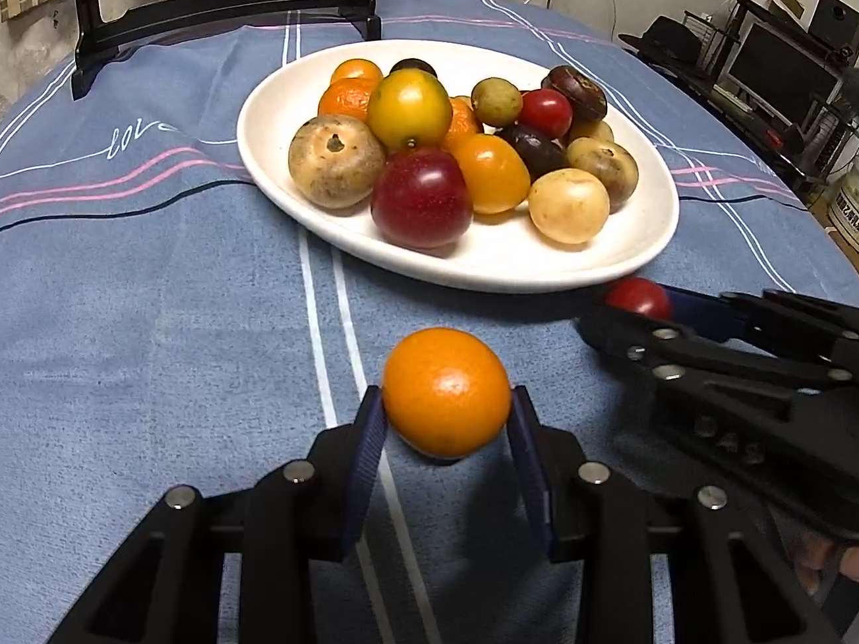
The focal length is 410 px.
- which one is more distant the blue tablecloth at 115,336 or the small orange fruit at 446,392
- The blue tablecloth.
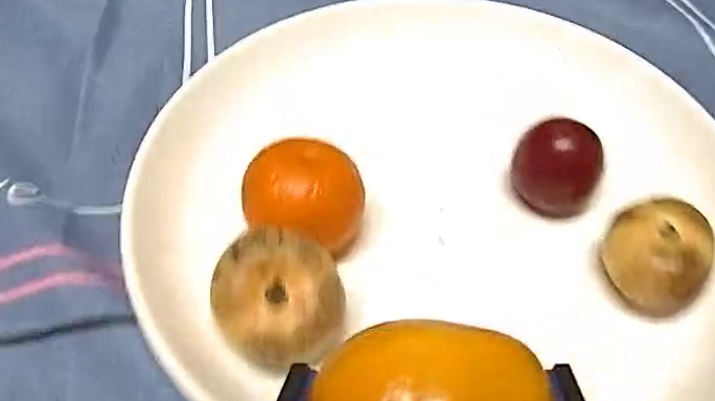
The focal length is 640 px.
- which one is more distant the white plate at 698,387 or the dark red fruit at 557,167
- The dark red fruit.
